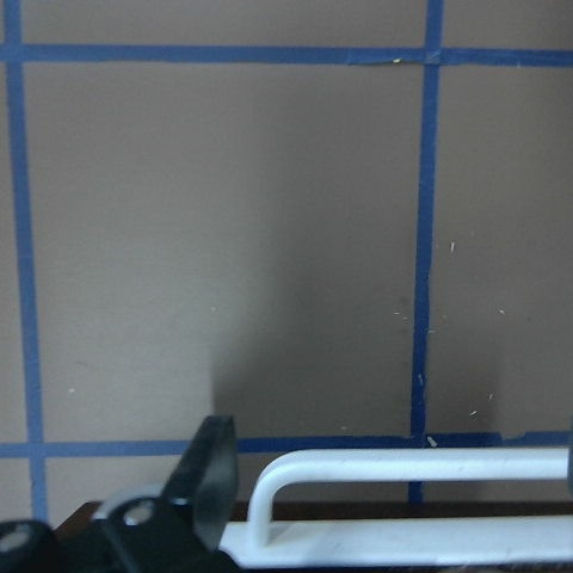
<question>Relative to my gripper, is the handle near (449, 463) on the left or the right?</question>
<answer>From what I can see, right.</answer>
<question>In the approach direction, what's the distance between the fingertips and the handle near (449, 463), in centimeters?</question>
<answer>That'd be 4 cm.</answer>
